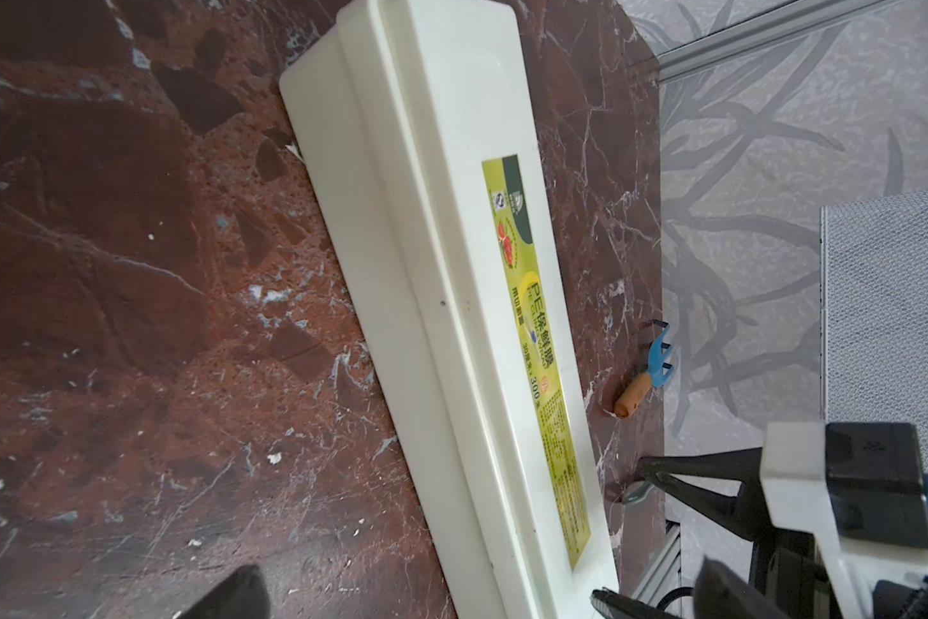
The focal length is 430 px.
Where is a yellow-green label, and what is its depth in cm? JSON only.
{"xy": [504, 182], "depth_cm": 19.1}
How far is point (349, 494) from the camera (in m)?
0.234
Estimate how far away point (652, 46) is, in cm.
68.3
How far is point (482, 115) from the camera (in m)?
0.179
